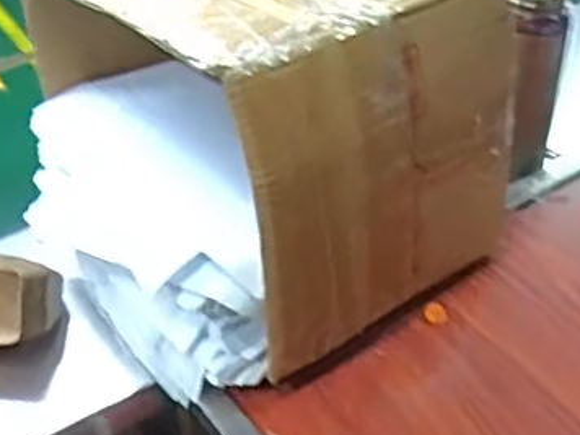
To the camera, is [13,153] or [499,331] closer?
[499,331]

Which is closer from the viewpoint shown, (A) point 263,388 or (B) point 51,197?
(A) point 263,388

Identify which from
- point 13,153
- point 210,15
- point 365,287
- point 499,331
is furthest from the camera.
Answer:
point 13,153

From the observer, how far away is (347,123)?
65.9cm

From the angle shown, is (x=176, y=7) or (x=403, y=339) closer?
(x=176, y=7)

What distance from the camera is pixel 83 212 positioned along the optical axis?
3.050 feet

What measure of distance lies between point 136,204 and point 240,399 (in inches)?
10.00

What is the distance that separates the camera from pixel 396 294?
790 mm

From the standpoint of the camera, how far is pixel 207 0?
0.700m

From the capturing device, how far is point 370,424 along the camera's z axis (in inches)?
29.86

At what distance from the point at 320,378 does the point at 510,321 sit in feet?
0.610

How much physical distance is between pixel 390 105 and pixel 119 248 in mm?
358

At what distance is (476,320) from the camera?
83.8 cm

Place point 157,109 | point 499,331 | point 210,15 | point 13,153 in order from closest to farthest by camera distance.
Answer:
1. point 210,15
2. point 499,331
3. point 157,109
4. point 13,153

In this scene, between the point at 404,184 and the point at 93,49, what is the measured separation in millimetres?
380

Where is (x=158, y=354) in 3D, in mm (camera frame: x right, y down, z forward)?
(-113, 118, 792)

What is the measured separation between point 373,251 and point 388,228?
0.071 feet

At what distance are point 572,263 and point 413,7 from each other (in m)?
0.352

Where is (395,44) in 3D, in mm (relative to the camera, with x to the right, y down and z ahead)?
(78, -128, 675)

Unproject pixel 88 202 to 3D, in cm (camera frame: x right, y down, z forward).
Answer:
(-20.5, -1.5, 93.1)

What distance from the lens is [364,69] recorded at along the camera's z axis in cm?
66.3

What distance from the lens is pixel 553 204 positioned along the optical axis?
3.148 feet

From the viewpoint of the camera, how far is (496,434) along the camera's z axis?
753mm
